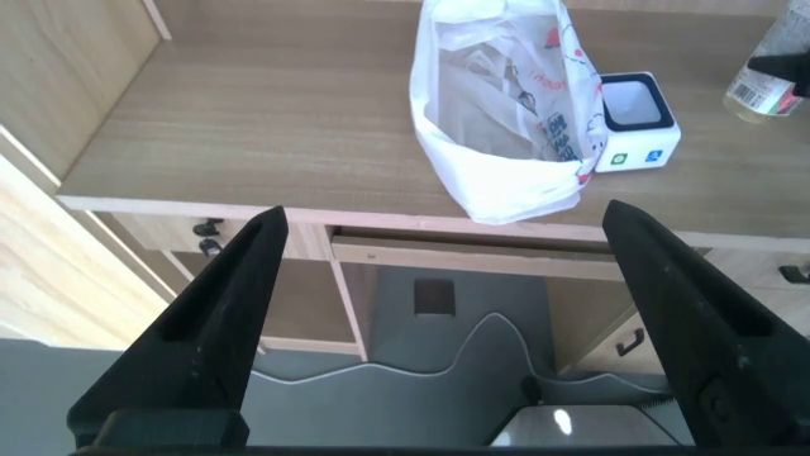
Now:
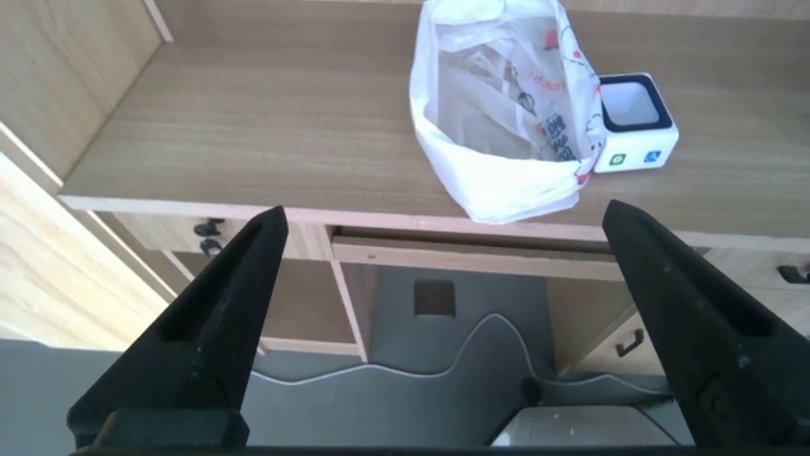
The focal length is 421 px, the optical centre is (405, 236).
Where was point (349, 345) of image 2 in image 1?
[349, 344]
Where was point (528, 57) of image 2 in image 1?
[529, 56]
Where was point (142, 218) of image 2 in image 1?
[141, 218]
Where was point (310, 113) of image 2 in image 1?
[310, 112]
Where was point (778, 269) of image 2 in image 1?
[780, 269]
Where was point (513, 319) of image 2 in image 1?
[513, 318]
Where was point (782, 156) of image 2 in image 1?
[785, 155]
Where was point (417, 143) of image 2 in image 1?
[417, 143]
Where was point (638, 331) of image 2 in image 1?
[638, 330]
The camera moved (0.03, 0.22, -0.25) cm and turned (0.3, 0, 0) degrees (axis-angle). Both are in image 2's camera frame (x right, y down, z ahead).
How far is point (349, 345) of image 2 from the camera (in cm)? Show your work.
Match in image 1: (349, 344)
Lens distortion: small
Corrected for the turn = (349, 344) rotated by (-0.3, 0, 0) degrees = (349, 346)
Disparity in y = 346 - 345 = 1 px, too small to triangulate
Depth: about 93.6 cm
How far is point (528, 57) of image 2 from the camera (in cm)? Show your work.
Match in image 1: (529, 56)
Lens distortion: small
Corrected for the turn = (529, 56) rotated by (-0.3, 0, 0) degrees = (529, 59)
Disparity in y = 59 - 57 = 2 px, too small to triangulate
Depth: about 55.0 cm
